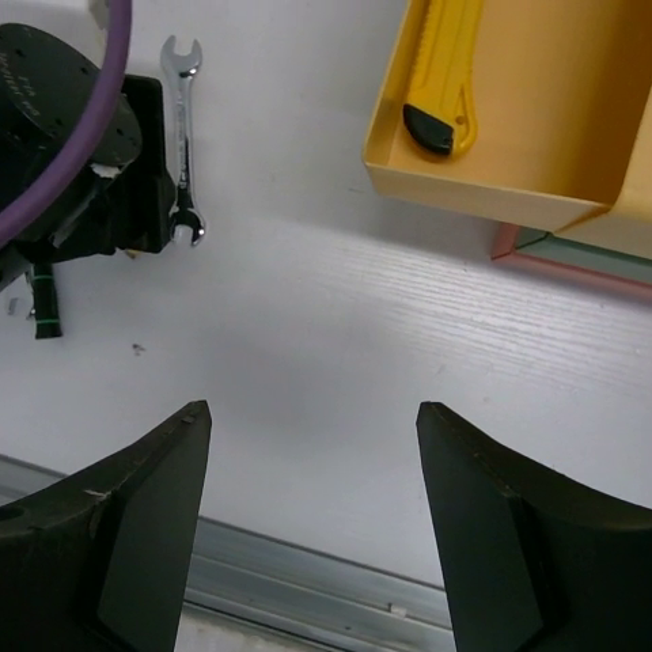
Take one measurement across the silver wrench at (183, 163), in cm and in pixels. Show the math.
True span ≈ 13.0 cm
Edge pixels: (181, 54), (185, 225)
Span in the image = sqrt((185 - 181)^2 + (225 - 54)^2) = 171 px
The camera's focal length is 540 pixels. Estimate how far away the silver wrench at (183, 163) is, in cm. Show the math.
Distance from the camera = focal length * true span / span in the image = 540 * 13.0 / 171 = 41.1 cm
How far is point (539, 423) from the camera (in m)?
0.39
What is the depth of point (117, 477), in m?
0.09
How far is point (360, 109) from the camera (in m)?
0.39
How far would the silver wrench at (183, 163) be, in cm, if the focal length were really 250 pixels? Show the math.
Distance from the camera = focal length * true span / span in the image = 250 * 13.0 / 171 = 19.0 cm
